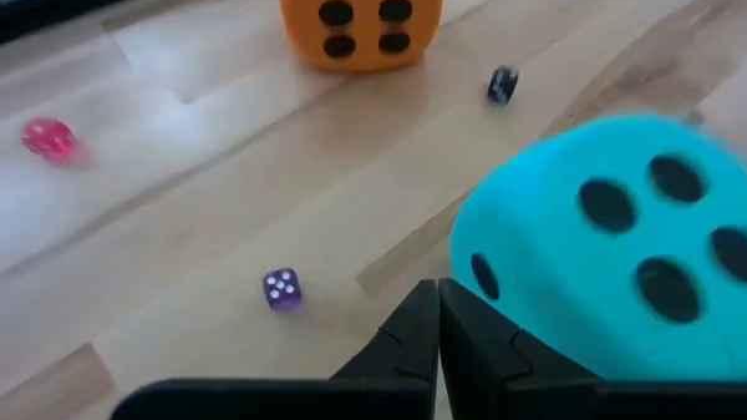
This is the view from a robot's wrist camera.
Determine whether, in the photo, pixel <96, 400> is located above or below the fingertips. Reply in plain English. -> In the photo, pixel <96, 400> is below the fingertips.
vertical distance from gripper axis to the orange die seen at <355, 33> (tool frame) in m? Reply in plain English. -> I'd say 0.076 m up.
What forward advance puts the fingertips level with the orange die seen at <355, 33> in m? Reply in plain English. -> Still 0.129 m.
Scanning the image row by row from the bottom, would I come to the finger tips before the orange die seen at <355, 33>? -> Yes.
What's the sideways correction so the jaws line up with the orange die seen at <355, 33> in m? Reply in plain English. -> That's 0.034 m to the left.
